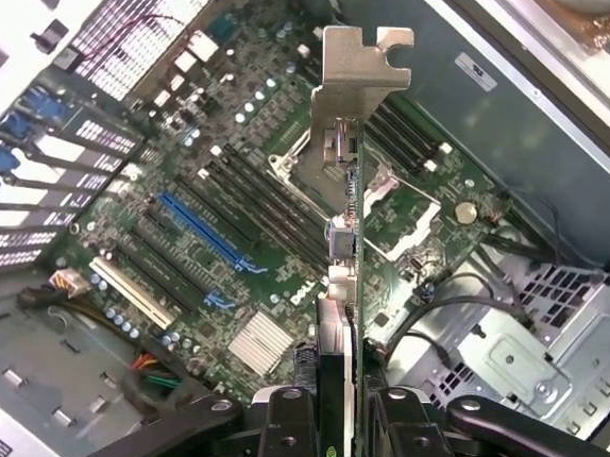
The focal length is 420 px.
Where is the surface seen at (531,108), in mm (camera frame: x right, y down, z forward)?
(130, -69, 236)

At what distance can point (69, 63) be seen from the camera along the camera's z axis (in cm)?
24.1

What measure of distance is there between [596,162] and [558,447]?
0.674 ft

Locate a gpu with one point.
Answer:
[344,258]

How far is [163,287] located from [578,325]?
334 millimetres

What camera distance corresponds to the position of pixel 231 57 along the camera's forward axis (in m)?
0.373

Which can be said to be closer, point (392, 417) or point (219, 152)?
point (392, 417)

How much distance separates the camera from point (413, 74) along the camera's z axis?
330 mm

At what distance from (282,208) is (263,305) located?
0.289 ft

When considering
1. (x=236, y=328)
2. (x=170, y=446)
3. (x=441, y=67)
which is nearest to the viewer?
(x=170, y=446)

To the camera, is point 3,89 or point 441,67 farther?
point 441,67

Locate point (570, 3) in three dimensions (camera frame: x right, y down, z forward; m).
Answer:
(0.252, -0.213, 0.389)

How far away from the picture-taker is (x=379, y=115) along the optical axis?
37.2 cm

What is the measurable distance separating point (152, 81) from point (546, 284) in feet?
1.248

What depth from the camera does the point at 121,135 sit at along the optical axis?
1.091ft

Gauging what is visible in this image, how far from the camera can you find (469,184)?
374 mm

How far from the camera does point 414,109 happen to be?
0.373 m

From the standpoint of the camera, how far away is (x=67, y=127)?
26.9 cm

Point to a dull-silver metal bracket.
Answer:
(353,78)
